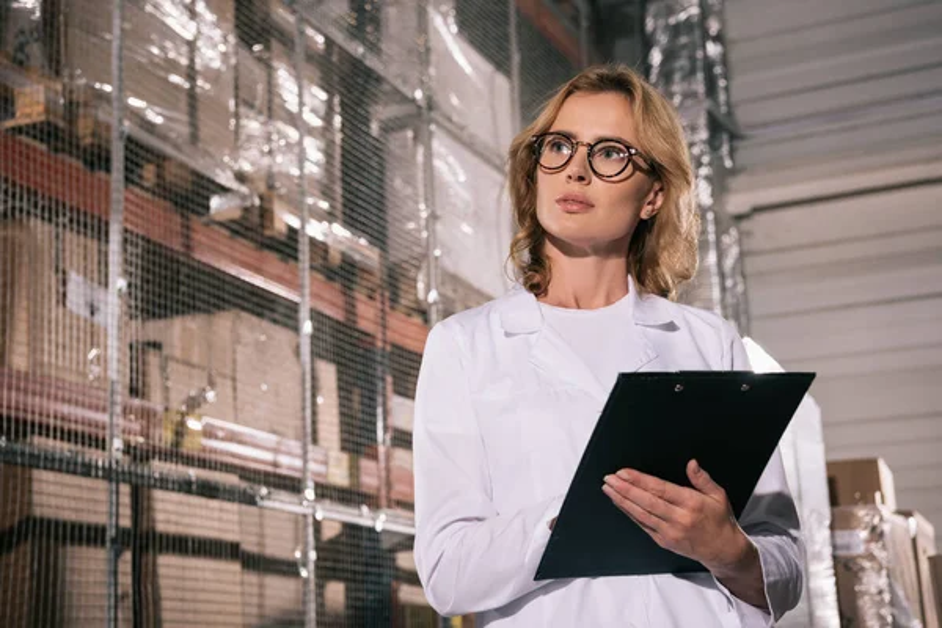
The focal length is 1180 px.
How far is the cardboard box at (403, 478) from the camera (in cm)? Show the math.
Opposite edges: (400, 448), (402, 501)
Actual size ≈ 22.9 cm
Size in the image = √((402 - 400)² + (501 - 448)²) = 53 px
Distance = focal length · actual size / size in the image = 1180 · 22.9 / 53 = 509.8 cm
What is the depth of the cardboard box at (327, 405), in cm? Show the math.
Opposite edges: (326, 361), (328, 451)
Actual size ≈ 36.0 cm
Size in the image = √((328 - 326)² + (451 - 361)²) = 90 px
Distance = focal length · actual size / size in the image = 1180 · 36.0 / 90 = 472.0 cm
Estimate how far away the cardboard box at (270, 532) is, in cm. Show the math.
Opposite edges: (240, 533), (301, 533)
Actual size ≈ 22.2 cm
Size in the image = 301 - 240 = 61 px
Distance = focal length · actual size / size in the image = 1180 · 22.2 / 61 = 429.4 cm
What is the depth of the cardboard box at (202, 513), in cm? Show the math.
Opposite edges: (154, 509), (240, 522)
Actual size ≈ 28.7 cm
Size in the image = √((240 - 154)² + (522 - 509)²) = 87 px
Distance = focal length · actual size / size in the image = 1180 · 28.7 / 87 = 389.3 cm
